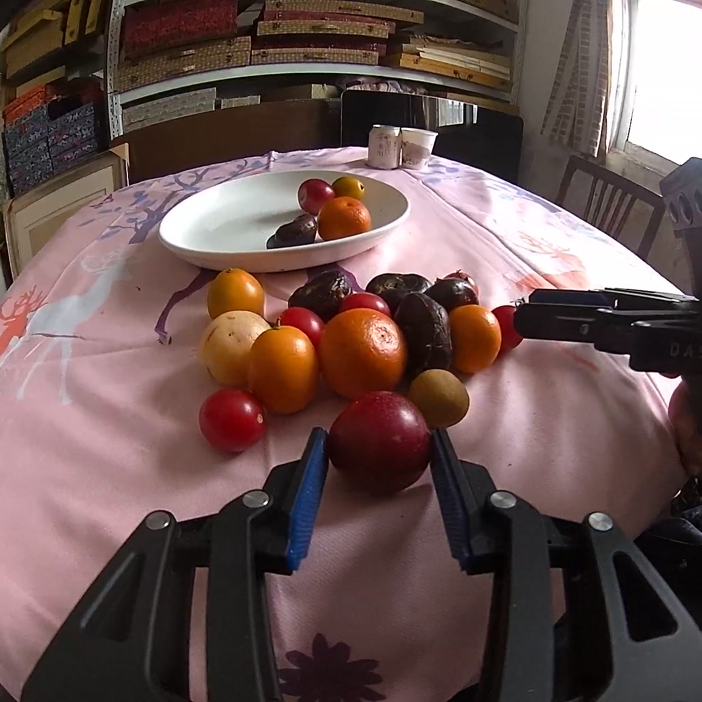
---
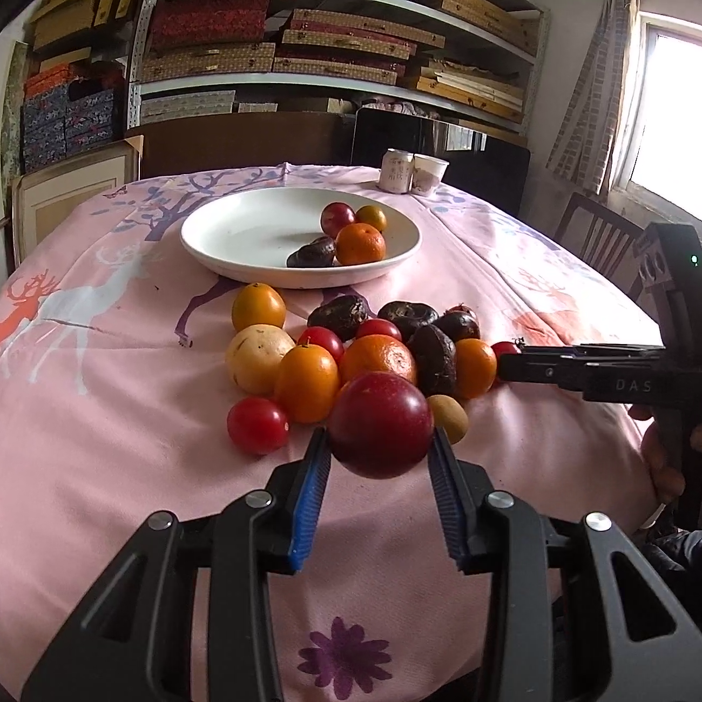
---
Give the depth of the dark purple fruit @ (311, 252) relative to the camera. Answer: 260 mm
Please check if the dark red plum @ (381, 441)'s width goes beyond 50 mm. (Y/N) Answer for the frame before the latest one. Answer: N
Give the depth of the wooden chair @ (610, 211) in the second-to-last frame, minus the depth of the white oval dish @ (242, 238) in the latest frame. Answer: 423 mm
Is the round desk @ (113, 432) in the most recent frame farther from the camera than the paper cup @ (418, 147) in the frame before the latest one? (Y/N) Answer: N
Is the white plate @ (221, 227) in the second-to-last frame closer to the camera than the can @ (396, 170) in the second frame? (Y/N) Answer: Y
